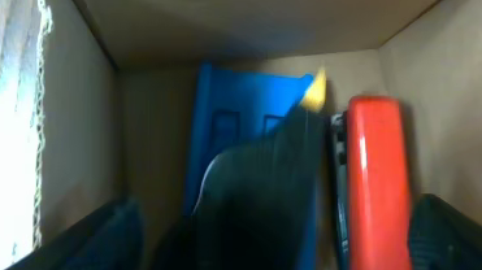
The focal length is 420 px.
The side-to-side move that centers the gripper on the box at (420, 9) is 6.1 cm right.
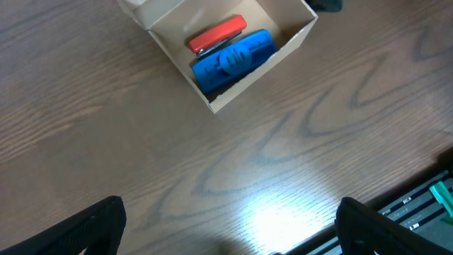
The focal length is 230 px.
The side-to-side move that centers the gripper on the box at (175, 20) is 8.1 cm left.
